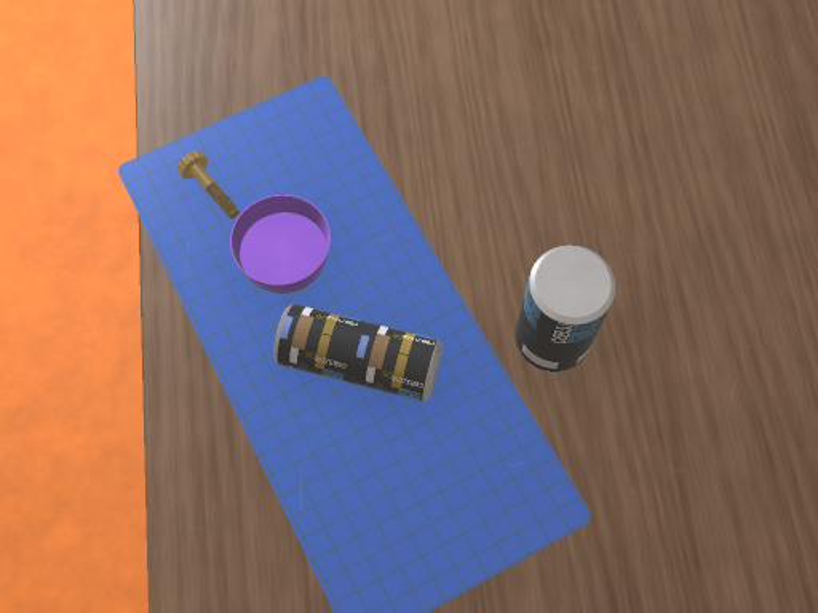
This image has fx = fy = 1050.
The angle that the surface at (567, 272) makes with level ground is 0°.
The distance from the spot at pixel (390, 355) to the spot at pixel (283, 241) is 16 cm.
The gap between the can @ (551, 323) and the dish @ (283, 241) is 17 cm.
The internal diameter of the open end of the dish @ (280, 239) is 8 cm.
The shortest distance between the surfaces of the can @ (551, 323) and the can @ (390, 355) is 7 cm.
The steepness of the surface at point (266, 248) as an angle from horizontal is 0°.
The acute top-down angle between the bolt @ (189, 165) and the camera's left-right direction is 51°.
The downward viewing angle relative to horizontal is 68°.
